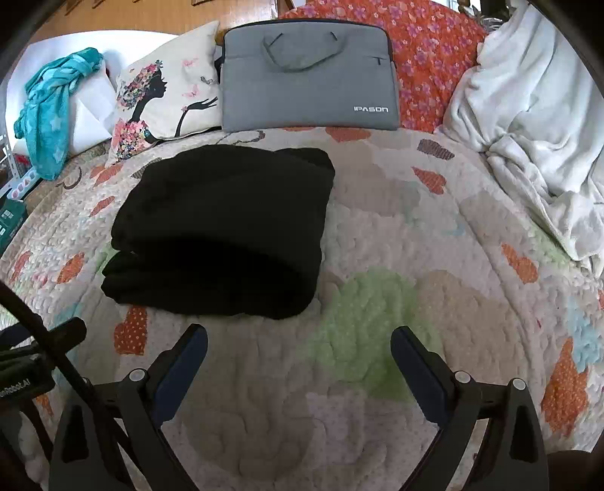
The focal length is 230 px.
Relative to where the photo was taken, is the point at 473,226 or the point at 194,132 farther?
the point at 194,132

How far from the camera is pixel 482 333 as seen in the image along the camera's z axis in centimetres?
12.1

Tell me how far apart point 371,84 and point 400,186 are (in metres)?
0.297

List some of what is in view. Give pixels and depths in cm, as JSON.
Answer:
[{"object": "quilt", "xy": [378, 378], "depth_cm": 10.9}, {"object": "pants", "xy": [223, 230], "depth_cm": 12.4}]

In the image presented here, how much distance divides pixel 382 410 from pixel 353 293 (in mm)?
79

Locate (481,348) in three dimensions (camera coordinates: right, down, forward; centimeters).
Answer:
(12.5, 6.0, 11.3)

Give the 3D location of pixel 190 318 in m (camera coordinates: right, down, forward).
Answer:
(-0.072, 0.039, 0.140)

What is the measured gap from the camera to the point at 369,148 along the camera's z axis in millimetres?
328

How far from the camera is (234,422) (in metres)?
0.095

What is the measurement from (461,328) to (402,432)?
0.081 meters

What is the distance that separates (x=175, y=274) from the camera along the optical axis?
147 mm

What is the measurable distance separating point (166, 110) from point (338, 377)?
59.1 centimetres

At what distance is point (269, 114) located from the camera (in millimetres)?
404

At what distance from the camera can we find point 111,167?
1.365ft

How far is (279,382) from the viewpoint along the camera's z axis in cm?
11.1

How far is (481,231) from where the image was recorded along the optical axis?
0.198 metres

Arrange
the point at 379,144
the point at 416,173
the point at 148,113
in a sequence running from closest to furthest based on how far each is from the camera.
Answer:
the point at 416,173, the point at 379,144, the point at 148,113

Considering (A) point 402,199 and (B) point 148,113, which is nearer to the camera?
(A) point 402,199
